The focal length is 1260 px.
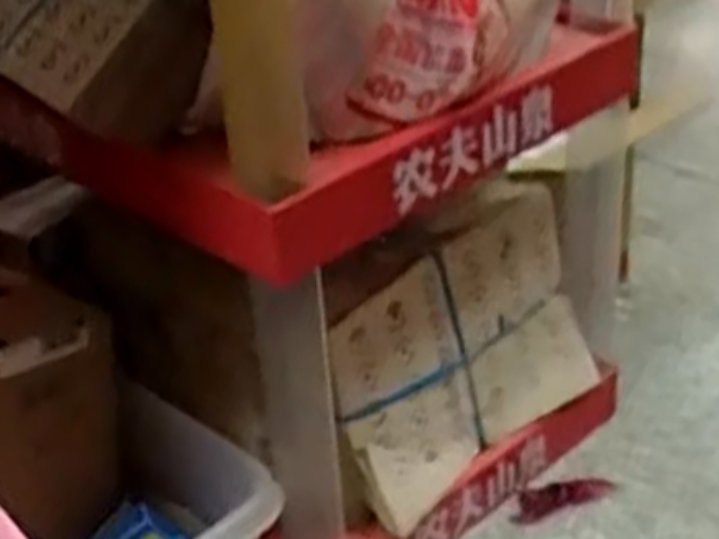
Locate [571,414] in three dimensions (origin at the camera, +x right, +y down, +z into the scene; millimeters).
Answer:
(235, 161, 1399)

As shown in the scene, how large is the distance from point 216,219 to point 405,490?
0.389 m

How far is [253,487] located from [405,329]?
218mm

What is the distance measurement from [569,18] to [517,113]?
0.473 ft

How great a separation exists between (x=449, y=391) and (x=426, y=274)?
13.0 centimetres

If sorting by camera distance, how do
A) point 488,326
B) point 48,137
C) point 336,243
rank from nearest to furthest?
point 336,243 < point 48,137 < point 488,326

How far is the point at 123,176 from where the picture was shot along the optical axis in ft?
3.413

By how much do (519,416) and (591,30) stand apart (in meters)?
0.410

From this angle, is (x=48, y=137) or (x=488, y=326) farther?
(x=488, y=326)

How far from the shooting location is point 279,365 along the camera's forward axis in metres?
1.060

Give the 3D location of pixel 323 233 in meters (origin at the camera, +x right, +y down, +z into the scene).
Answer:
(-0.028, -0.028, 0.979)

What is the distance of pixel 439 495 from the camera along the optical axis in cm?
127.4

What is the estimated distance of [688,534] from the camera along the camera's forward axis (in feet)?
4.327

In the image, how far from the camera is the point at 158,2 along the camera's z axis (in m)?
0.997

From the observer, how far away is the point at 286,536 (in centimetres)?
116.2

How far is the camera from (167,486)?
122.9 cm

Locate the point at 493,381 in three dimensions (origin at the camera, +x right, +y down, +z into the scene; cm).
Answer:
(13.9, 11.7, 130.8)

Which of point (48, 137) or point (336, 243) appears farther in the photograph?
point (48, 137)

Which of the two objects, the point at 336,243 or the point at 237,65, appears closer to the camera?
the point at 237,65

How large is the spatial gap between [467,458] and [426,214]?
25.8cm

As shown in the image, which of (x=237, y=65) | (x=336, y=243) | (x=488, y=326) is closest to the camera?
(x=237, y=65)

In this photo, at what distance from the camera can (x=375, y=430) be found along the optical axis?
1.192m

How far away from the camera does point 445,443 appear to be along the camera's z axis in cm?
127.2
